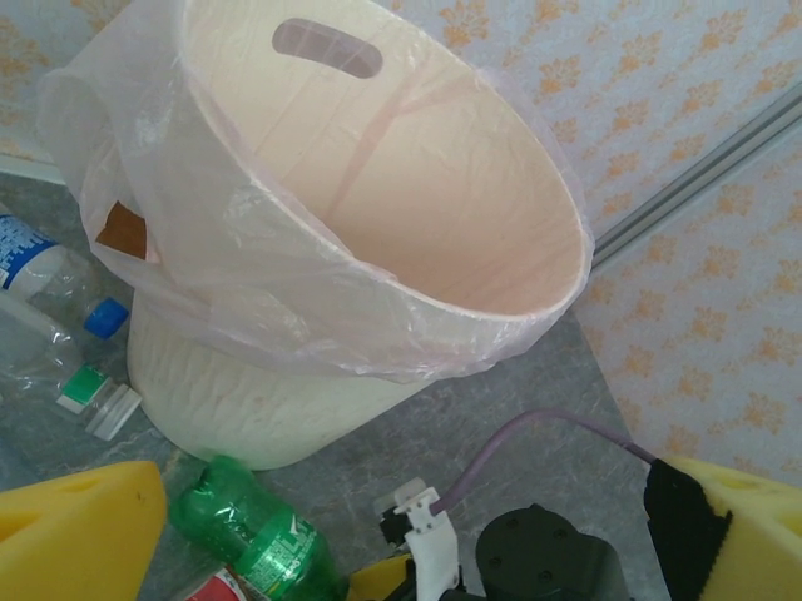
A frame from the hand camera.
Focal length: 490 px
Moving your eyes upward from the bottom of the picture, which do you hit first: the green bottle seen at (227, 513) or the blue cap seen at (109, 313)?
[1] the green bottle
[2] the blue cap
[1]
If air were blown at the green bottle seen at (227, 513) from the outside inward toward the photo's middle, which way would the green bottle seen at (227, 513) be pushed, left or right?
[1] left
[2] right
[2]
